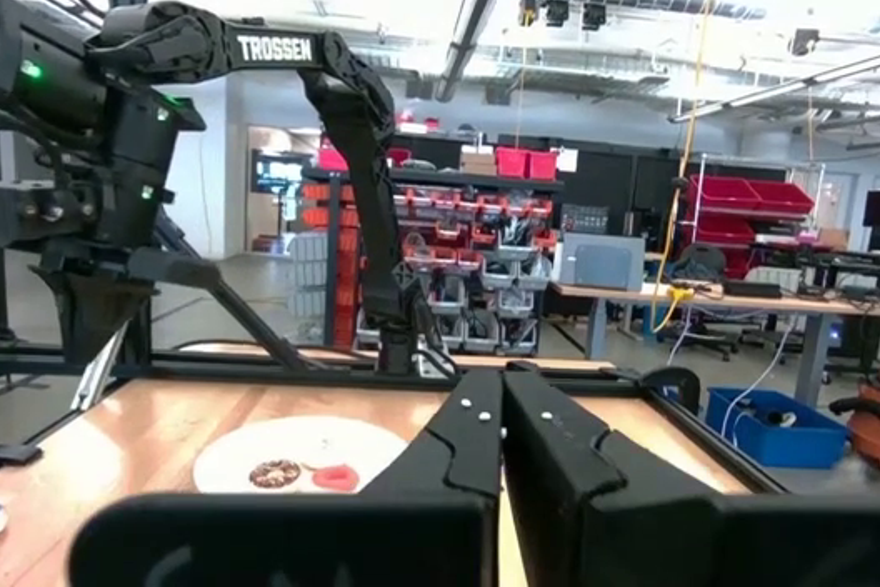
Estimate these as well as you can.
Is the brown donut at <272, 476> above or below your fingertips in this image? The brown donut at <272, 476> appears below the fingertips in the image.
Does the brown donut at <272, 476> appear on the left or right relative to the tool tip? Easy: left.
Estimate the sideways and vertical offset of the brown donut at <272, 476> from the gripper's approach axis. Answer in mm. Move 169 mm to the left and 275 mm down.
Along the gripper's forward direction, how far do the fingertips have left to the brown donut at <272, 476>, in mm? 302 mm ahead.
